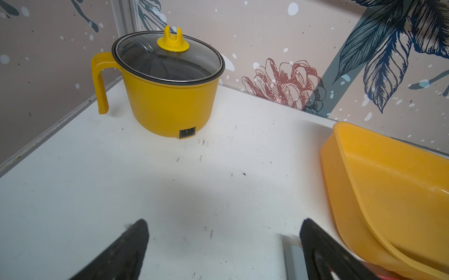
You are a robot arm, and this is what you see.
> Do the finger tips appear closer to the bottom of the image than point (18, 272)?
no
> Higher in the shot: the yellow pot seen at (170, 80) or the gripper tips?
the yellow pot seen at (170, 80)
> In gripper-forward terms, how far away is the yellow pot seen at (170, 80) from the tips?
roughly 16 cm
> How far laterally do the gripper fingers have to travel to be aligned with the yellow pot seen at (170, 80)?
left: 7 cm
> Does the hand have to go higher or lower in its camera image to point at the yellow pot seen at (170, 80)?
up
